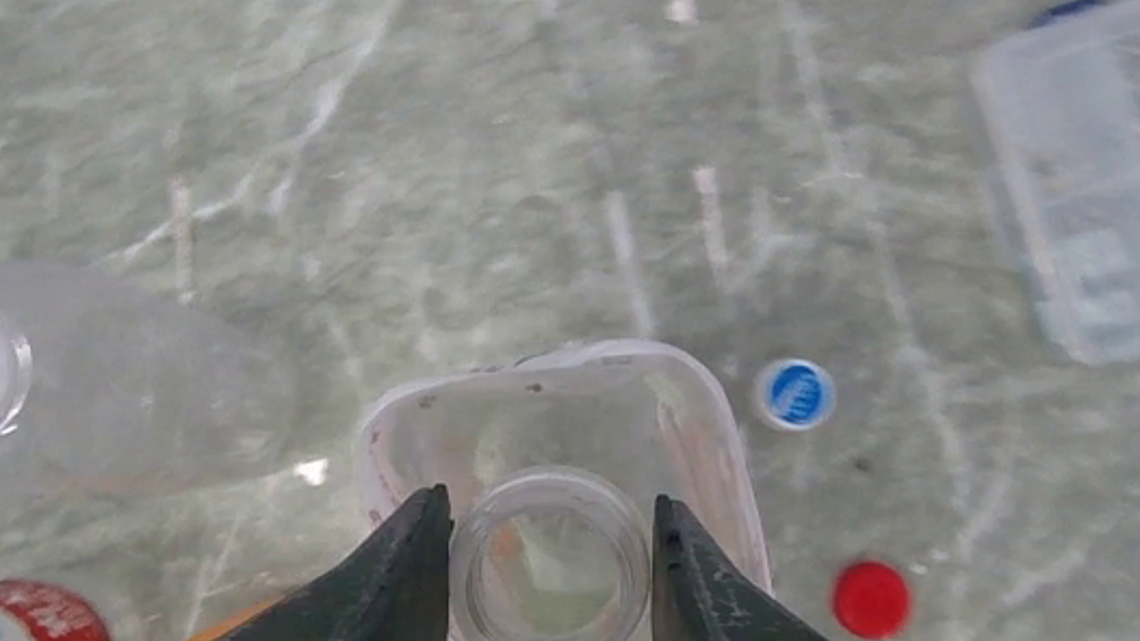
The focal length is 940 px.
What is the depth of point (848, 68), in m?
0.406
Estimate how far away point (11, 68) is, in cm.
39.1
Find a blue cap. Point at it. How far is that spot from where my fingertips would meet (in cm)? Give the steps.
Where the fingertips would meet: at (559, 516), depth ≈ 14.9 cm
Blue cap: at (794, 390), depth ≈ 38.6 cm
Forward = object depth - fingertip depth = 38.6 - 14.9 = 23.7 cm
Right of the fingertips ≈ 8.7 cm
Down from the fingertips ≈ -2.4 cm
Total distance = √(forward² + right² + down²) = √(23.7² + 8.7² + (-2.4)²) = 25.4 cm
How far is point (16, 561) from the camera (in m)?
0.385
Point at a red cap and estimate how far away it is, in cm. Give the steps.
Location: (872, 600)
Edge pixels: (833, 599), (911, 599)
Apparent span = 911 - 833 = 78 px
Actual span ≈ 3.3 cm
Distance from the camera = focal length × actual span / apparent span = 940 × 3.3 / 78 = 39.8 cm
